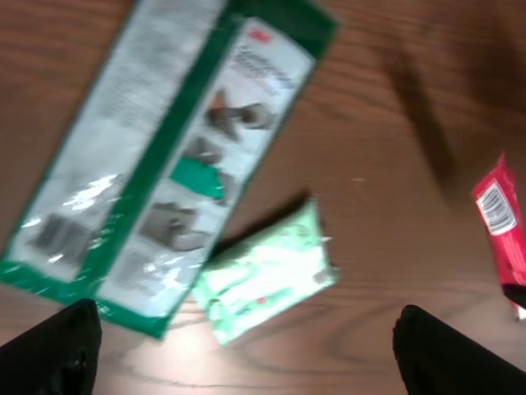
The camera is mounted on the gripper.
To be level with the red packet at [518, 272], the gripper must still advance 12.3 cm.
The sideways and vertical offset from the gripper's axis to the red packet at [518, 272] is 18.2 cm to the right and 7.9 cm down.
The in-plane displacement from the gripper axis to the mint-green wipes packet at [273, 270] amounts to 1.8 cm to the right and 11.4 cm down.
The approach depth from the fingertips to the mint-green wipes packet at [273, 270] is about 17.2 cm.
